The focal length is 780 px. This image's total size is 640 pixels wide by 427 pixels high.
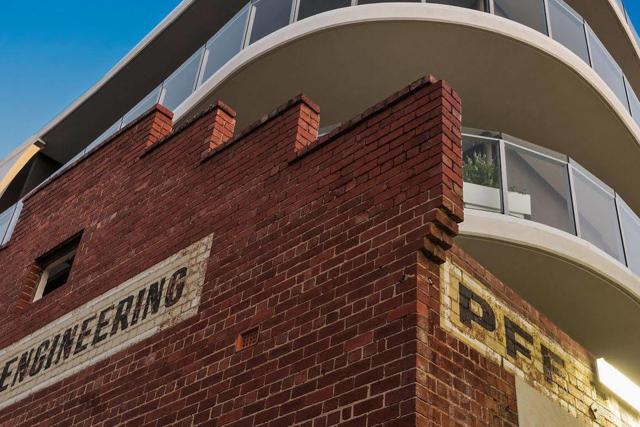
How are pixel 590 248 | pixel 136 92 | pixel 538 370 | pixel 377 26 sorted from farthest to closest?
pixel 136 92
pixel 377 26
pixel 590 248
pixel 538 370

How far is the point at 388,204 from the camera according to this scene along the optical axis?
620 cm

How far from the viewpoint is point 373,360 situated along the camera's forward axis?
18.2 feet

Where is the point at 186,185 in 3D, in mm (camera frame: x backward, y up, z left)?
(-8679, 309, 1444)

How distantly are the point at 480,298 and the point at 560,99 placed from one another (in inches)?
210

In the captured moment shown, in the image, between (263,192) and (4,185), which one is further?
(4,185)

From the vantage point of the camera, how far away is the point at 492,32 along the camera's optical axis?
9842mm

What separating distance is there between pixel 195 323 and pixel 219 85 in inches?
190

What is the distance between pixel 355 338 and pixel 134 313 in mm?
3196

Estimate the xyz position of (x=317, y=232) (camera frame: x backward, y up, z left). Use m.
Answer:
(-6.66, -0.16, 0.01)

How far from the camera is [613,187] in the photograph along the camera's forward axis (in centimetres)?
1227

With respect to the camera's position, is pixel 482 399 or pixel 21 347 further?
pixel 21 347

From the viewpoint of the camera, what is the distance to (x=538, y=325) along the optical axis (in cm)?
701

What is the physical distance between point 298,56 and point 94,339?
4.46 meters

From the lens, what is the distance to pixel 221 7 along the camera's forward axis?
14910 millimetres

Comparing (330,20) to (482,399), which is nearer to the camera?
(482,399)

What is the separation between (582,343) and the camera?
958 centimetres

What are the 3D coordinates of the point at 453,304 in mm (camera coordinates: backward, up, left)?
(-5969, -702, -1034)

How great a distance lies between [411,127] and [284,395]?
2.39m

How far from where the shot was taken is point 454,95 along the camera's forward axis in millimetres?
6576

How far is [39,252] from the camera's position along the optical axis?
35.2 feet

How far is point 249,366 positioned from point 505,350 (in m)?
2.10

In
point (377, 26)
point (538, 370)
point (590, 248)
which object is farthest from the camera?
point (377, 26)
